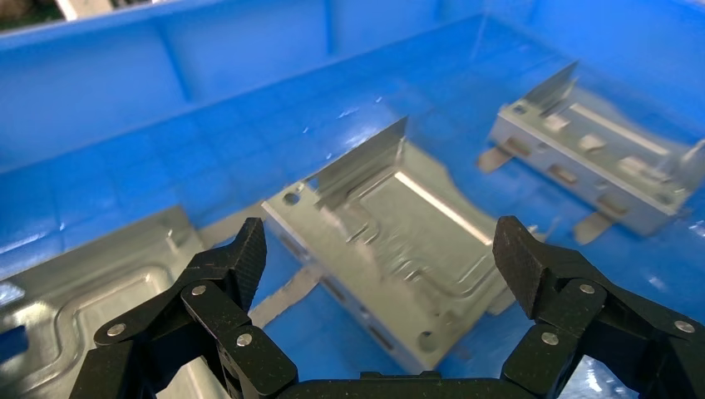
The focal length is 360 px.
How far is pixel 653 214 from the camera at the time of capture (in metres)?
0.206

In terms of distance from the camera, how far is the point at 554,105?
0.970 ft

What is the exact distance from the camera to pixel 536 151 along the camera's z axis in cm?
24.1

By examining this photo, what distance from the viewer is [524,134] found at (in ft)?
0.795

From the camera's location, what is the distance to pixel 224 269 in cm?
11.7

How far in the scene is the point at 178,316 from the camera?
0.102 meters

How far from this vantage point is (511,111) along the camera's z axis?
25.0 cm

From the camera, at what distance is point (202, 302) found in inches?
3.94

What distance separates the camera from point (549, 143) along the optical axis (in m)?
0.233
